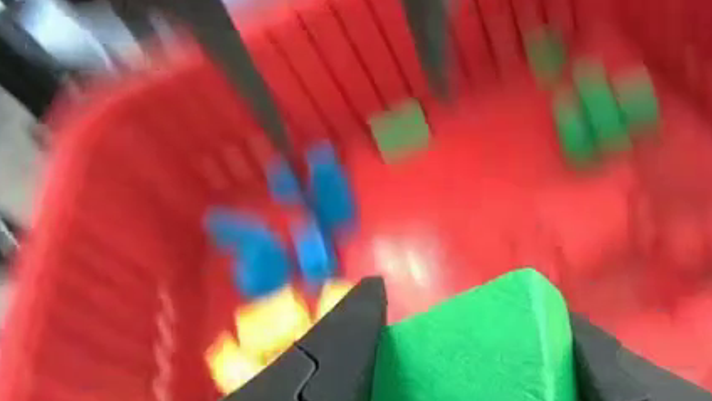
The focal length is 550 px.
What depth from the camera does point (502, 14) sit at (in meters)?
0.527

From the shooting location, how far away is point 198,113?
548 mm

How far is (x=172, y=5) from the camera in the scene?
8.03 inches

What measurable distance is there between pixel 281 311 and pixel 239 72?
0.339 meters

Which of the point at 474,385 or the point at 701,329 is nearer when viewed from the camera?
the point at 474,385

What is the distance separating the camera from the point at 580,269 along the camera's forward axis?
1.454ft

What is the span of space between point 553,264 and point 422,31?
0.298 m

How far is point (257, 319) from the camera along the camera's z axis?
0.524 m

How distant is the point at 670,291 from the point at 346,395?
42.2 cm

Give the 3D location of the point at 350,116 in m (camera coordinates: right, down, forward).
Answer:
(-0.005, -0.089, 0.583)

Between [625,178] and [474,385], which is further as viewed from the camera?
[625,178]

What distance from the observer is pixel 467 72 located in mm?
574

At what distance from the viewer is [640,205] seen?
450mm

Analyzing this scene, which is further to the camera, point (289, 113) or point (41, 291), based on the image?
point (289, 113)

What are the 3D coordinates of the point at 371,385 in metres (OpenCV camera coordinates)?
(0.002, 0.027, 0.079)

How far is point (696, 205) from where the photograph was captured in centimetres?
43.5

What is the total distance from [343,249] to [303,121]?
139mm
